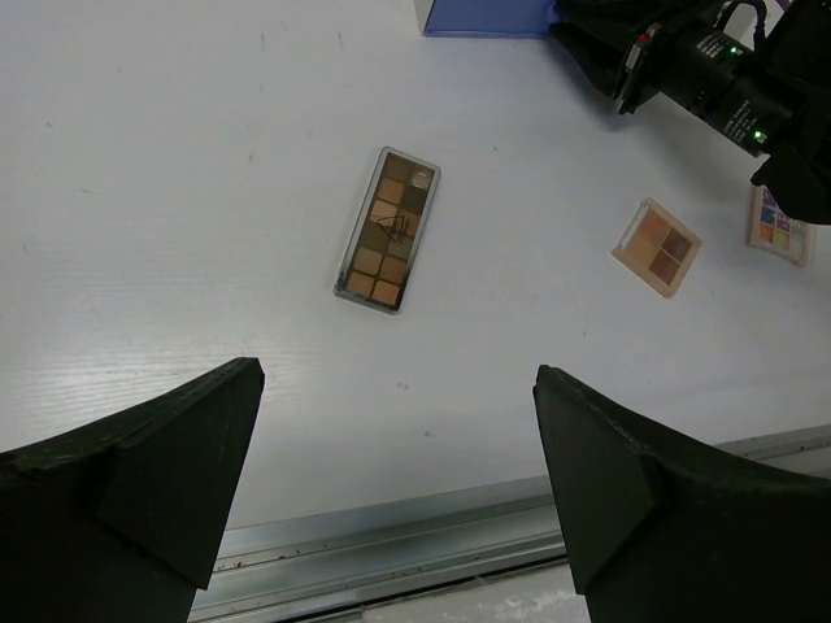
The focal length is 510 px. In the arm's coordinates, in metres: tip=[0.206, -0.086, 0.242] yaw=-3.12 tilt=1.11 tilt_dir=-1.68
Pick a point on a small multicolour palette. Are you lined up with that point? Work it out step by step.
Small multicolour palette: at (379, 258)
Spot straight below the gripper: (327, 404)
Error right in the picture ~ 0.034 m
Error up in the picture ~ 0.111 m
Picture right, in the arm's axes = (cos(yaw), sin(yaw)) = (cos(-3.12), sin(-3.12)) = (-1.000, -0.022)
Picture up, in the arm's axes = (-sin(yaw), cos(yaw)) = (0.022, -1.000)
Move = error right * picture right + error up * picture up = 0.034 * (-1.000, -0.022) + 0.111 * (0.022, -1.000) = (-0.032, -0.112) m
Target = tip + move = (0.206, -0.086) + (-0.032, -0.112) = (0.174, -0.198) m
Length of the move = sqrt((-0.032)**2 + (-0.112)**2) = 0.116 m
Lined up (within 0.02 m)? 0.116 >= 0.02, so no
